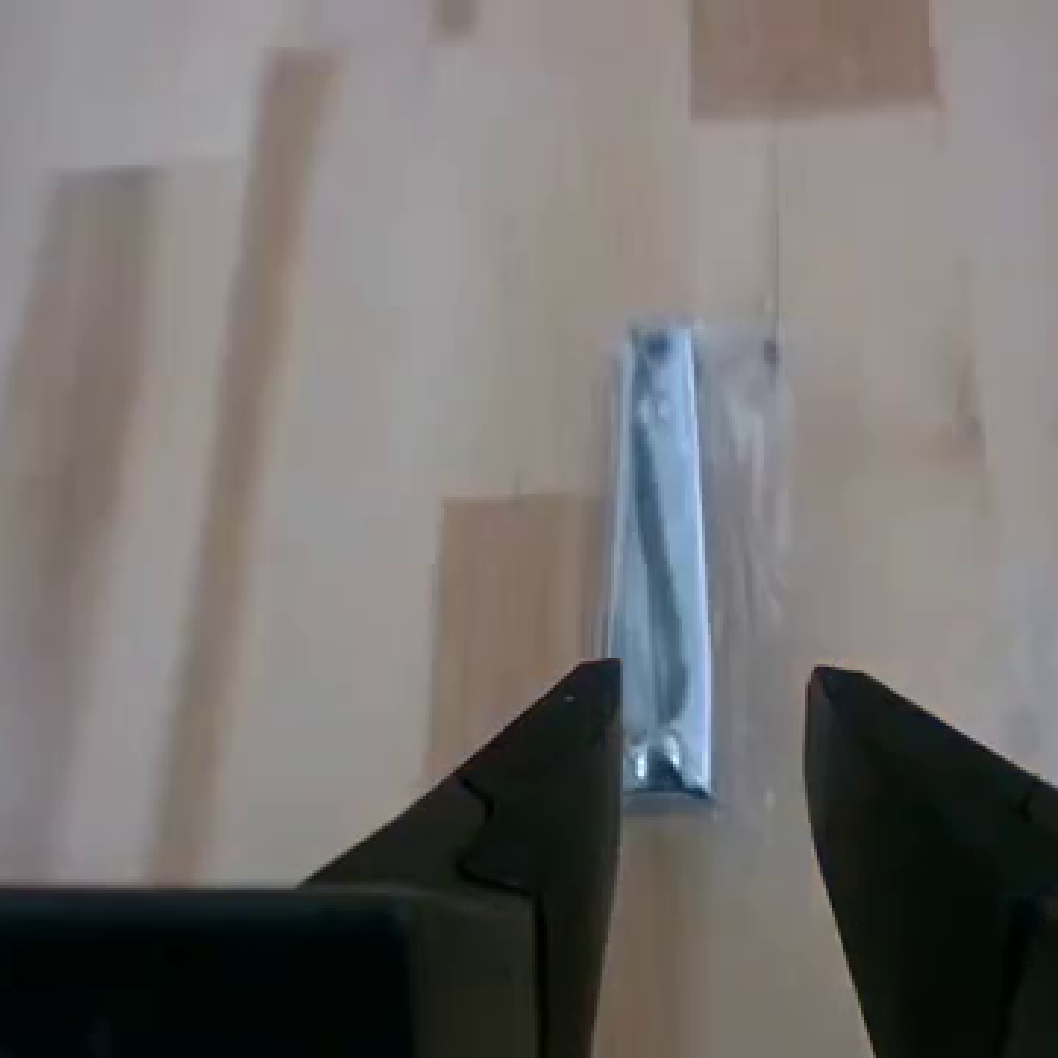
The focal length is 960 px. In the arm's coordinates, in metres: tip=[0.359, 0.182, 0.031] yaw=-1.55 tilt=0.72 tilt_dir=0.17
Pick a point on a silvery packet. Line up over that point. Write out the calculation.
Silvery packet: at (668, 559)
Where the gripper would land: (725, 732)
Offset right in the image ≈ -0.007 m
Offset up in the image ≈ 0.026 m
Image right, in the arm's axes = (cos(yaw), sin(yaw)) = (cos(-1.55), sin(-1.55)) = (0.021, -1.000)
Image up, in the arm's axes = (-sin(yaw), cos(yaw)) = (1.000, 0.021)
Move = offset right × image right + offset up × image up = -0.007 × (0.021, -1.000) + 0.026 × (1.000, 0.021) = (0.026, 0.008) m
Target = tip + move = (0.359, 0.182) + (0.026, 0.008) = (0.385, 0.190) m
Distance to move = √(0.026² + 0.008²) = 0.027 m
Already lined up (within 0.02 m)? 0.027 ≥ 0.02, so no
